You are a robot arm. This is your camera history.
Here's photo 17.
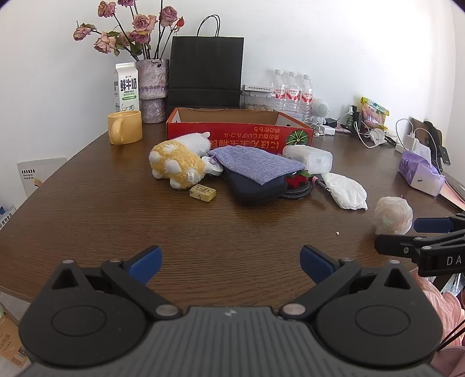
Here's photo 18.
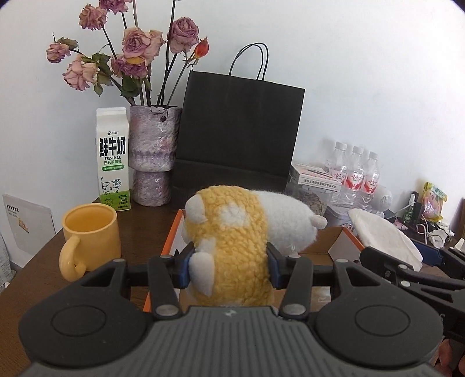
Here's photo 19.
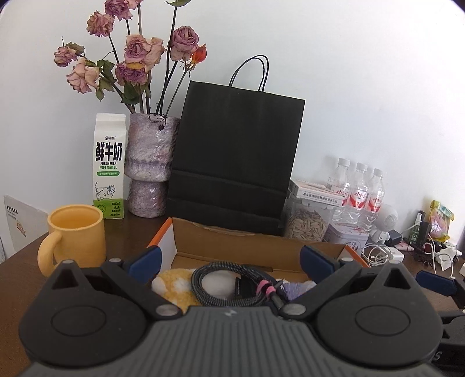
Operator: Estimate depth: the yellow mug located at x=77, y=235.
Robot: 23.5 cm
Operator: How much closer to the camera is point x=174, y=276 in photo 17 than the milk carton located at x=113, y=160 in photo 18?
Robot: 22.0 cm
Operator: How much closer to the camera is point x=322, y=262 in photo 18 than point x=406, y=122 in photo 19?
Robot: 10.6 cm
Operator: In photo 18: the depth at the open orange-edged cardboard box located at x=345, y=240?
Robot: 37.8 cm
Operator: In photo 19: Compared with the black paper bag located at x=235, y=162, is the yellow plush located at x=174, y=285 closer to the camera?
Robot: yes
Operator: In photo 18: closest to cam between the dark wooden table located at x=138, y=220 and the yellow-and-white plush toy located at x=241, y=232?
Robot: the yellow-and-white plush toy
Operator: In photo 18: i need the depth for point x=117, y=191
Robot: 43.7 cm
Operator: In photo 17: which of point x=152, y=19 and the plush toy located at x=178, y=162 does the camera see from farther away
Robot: point x=152, y=19
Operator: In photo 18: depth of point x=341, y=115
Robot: 52.5 cm
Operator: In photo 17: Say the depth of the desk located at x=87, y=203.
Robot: 27.0 cm
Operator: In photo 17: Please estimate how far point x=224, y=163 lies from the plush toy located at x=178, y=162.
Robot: 8.0 cm
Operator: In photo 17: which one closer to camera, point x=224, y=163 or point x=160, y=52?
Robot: point x=224, y=163
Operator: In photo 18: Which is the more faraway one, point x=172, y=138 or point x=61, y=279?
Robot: point x=172, y=138
